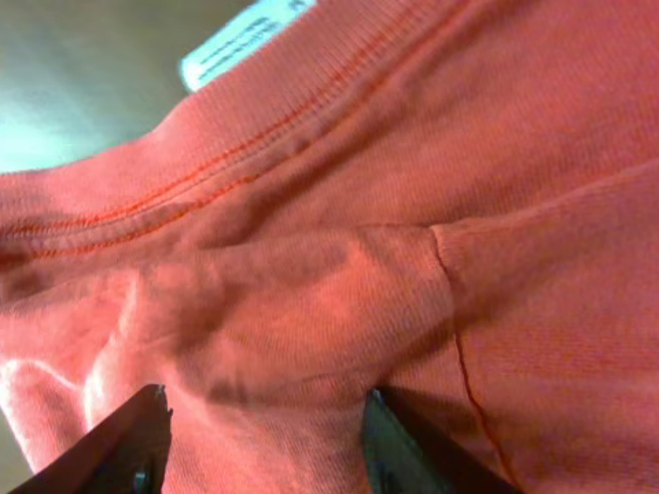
[request] Please give the horizontal and the vertical move that line up the jaws with the fabric @ (401, 218).
[reply] For the TCP to aim directly at the fabric @ (401, 218), the required in-plane correction is 2.9 cm to the right and 3.7 cm up.
[request] For a straight-on approach to the white tag, what lateral and vertical repositioning does the gripper need first?
[reply] To center the white tag on the tool axis, the gripper moves 1.0 cm to the left and 7.0 cm up.
[request] Determine the axial distance between the fingertips and the fabric @ (401, 218).
[reply] Projected onto the approach axis, the distance from the fingertips to the fabric @ (401, 218) comes to 1.7 cm.
[request] Along the gripper's forward direction, how far do the fingertips have left to the white tag?
[reply] The fingertips would come level with the white tag after a forward move of 4.4 cm.
